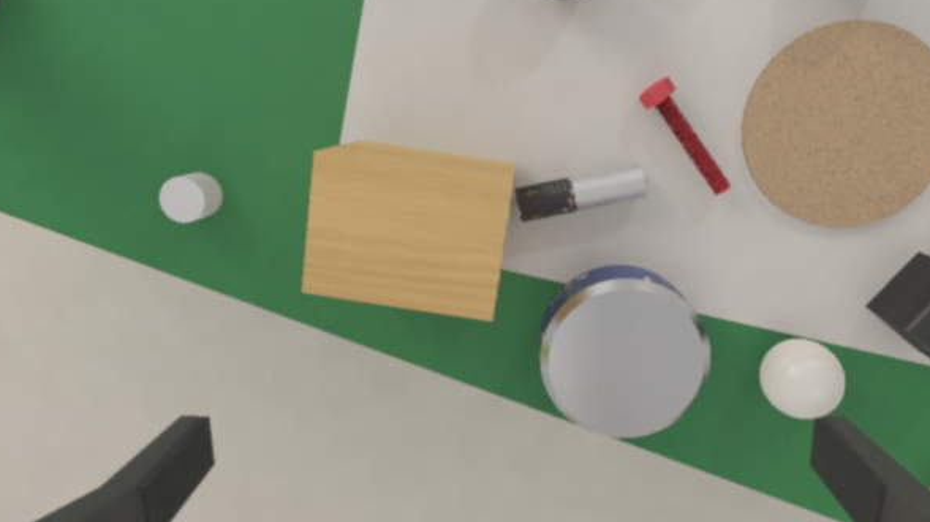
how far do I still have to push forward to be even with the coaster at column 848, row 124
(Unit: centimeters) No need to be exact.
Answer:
22
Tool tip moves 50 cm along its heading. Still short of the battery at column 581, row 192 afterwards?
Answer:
No
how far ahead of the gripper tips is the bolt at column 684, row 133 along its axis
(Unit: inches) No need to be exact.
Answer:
8
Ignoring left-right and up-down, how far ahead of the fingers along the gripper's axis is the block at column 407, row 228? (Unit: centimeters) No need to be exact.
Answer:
16
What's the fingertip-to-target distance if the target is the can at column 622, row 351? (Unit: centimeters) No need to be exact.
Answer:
21
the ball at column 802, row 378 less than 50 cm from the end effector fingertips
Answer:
Yes
